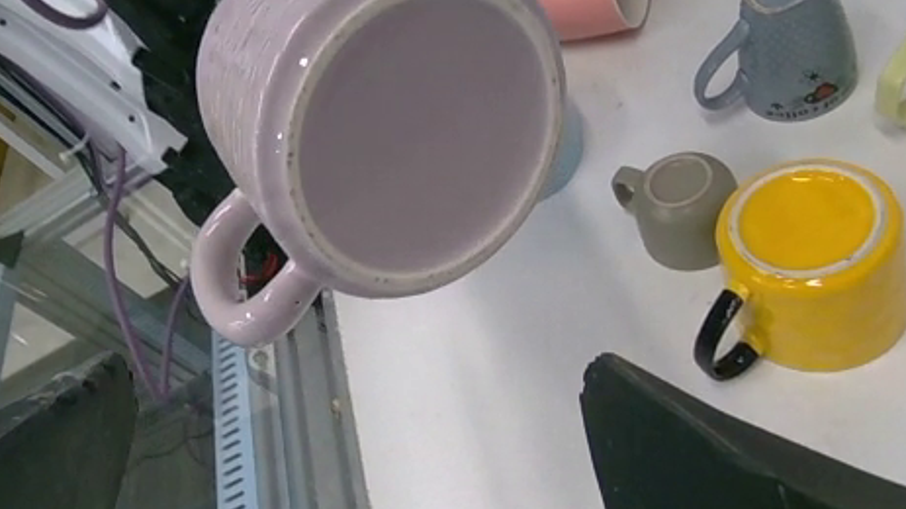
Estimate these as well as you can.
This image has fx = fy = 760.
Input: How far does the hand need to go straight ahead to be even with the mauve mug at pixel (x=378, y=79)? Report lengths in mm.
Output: 87 mm
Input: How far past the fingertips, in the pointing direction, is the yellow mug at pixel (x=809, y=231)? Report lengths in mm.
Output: 174 mm
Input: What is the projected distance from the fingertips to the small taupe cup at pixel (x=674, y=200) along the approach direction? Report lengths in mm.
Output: 247 mm
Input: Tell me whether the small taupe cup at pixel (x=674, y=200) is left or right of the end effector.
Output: right
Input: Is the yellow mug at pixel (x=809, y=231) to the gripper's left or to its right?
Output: right
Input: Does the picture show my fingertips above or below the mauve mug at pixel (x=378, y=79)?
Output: below
